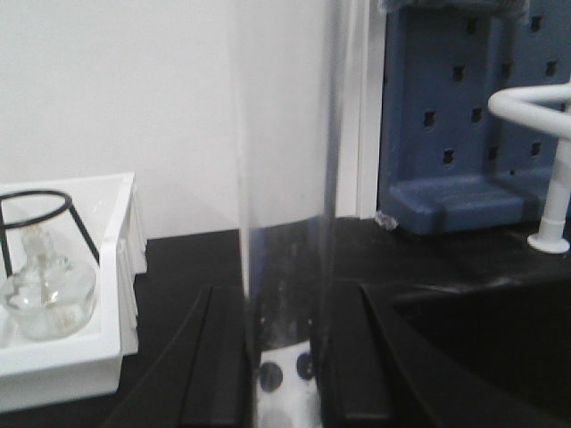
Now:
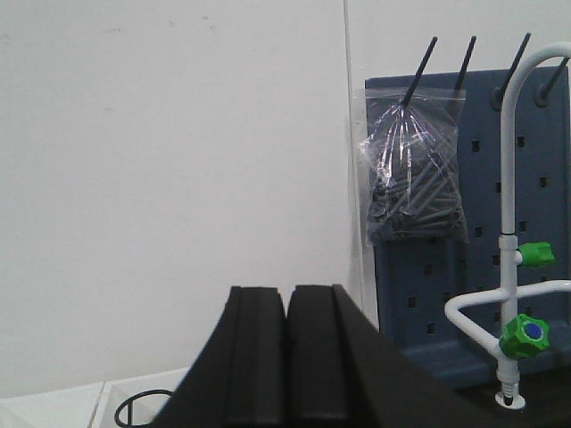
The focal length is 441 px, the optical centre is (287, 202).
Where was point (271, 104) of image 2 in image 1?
out of view
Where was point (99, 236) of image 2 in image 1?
out of view
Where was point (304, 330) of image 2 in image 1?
on the gripper
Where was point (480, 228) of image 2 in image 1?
[539, 19]
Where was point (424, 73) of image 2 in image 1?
out of view
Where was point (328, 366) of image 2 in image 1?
on the gripper
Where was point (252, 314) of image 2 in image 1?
on the gripper
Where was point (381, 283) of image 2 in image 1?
[391, 87]
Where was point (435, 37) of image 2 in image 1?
out of view
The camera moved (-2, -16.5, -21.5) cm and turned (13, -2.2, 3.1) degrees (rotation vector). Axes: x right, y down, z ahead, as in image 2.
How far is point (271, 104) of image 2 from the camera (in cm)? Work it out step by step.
Same point in image 1: out of view, so can't triangulate
Depth by eye ≈ 73.2 cm
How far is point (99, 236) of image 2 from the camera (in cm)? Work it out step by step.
Same point in image 1: out of view, so can't triangulate
Depth by eye ≈ 70.8 cm
